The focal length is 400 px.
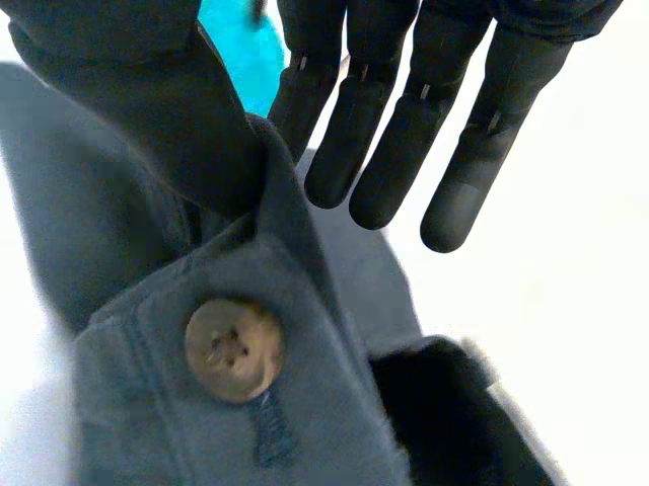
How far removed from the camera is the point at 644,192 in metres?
0.515

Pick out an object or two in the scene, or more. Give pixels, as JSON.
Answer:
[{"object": "button", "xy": [234, 347]}]

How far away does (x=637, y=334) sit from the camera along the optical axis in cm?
49.6

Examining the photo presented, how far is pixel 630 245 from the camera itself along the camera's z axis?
1.695ft
